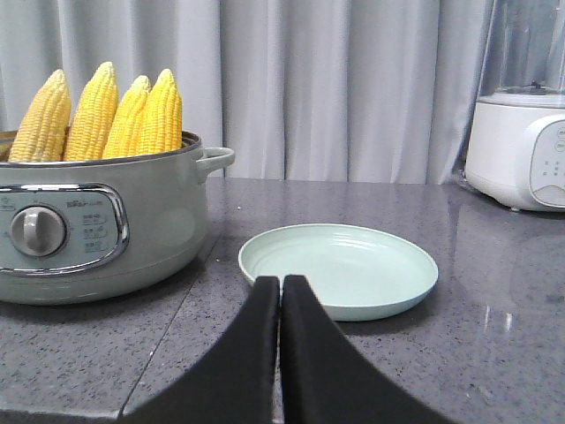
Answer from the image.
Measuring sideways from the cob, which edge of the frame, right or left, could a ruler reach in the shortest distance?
left
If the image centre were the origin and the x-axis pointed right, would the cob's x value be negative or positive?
negative
